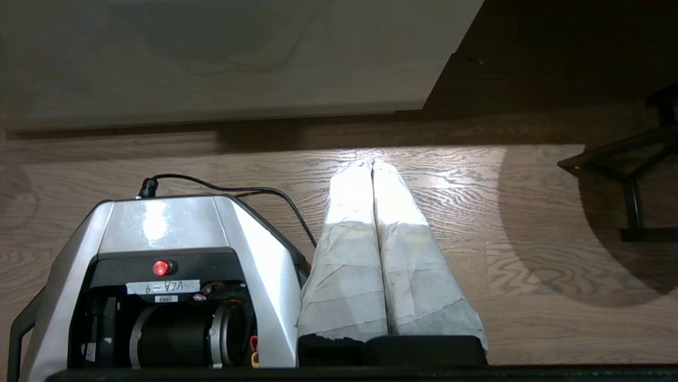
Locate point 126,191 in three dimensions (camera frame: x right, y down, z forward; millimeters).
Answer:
(-553, 0, 864)

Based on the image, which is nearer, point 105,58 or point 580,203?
point 105,58

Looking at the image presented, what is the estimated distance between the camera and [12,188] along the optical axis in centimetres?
88.3

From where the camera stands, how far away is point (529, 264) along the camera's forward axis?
0.820m

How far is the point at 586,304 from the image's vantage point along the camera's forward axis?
0.813 metres

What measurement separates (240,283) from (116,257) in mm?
223

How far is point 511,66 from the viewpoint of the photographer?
872mm

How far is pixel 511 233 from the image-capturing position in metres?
0.827

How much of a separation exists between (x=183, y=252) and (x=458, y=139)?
673 millimetres

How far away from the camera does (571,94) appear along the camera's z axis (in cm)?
86.2

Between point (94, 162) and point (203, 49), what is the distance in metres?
0.567

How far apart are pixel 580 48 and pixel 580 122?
0.203 m

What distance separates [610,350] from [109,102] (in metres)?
1.286

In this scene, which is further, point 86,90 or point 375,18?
point 86,90

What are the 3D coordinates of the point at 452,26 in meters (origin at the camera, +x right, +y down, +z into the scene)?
(0.165, -0.244, 0.499)

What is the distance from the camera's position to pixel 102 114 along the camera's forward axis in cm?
78.4

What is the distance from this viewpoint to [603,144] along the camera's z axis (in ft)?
2.784

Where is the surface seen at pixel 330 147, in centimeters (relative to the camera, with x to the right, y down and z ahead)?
(-2.8, -11.0, 85.8)

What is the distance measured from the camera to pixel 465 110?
86.0 cm

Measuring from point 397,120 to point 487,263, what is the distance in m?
0.415

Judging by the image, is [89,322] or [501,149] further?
[501,149]
